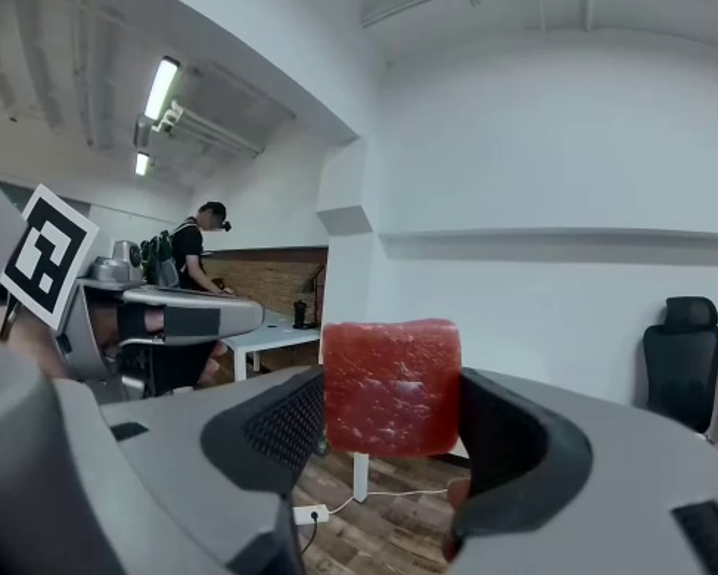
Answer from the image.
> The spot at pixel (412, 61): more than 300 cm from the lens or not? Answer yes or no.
no
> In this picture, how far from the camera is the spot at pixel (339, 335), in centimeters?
It's about 11.3 cm away.
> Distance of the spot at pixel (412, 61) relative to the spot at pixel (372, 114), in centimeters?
Roughly 68.1 cm.
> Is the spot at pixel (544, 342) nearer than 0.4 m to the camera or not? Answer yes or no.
no
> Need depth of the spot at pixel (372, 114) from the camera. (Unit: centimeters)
About 135.9 cm from the camera.
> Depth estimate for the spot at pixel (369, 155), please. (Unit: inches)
Estimated at 50.4 in.
